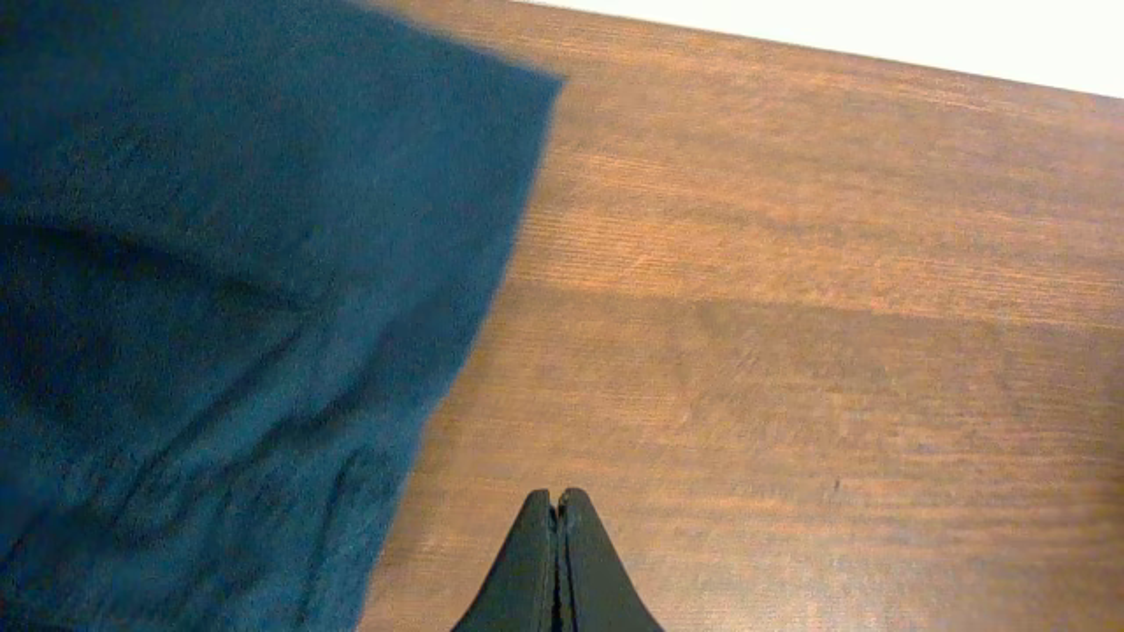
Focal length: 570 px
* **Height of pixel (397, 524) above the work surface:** 0.0 cm.
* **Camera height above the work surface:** 22.0 cm.
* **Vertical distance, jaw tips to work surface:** 12.0 cm.
